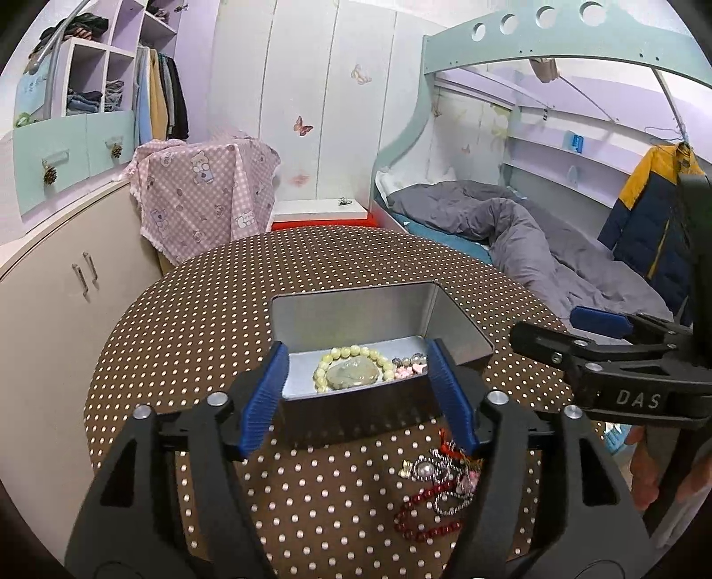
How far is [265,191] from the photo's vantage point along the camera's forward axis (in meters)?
1.363

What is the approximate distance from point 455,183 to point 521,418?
177.0 centimetres

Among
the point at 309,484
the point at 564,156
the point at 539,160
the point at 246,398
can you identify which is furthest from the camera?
the point at 539,160

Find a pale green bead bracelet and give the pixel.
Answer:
[352,357]

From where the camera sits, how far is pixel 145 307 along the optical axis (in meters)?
0.258

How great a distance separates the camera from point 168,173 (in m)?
0.826

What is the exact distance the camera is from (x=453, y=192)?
5.032 ft

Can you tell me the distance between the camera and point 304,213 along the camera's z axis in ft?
4.975

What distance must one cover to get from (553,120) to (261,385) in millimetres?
2279

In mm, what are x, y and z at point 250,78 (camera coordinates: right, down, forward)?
(-638, -1178, 1245)

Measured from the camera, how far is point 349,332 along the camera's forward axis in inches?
9.43

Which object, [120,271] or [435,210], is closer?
[120,271]

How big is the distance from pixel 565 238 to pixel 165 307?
1482 millimetres

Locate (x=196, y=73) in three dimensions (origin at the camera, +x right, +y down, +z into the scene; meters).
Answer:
(-0.926, -1.158, 1.050)

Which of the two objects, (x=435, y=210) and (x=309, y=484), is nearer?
(x=309, y=484)

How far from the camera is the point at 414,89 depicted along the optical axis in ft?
4.984

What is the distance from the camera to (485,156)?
74.32 inches

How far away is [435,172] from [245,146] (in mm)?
1375
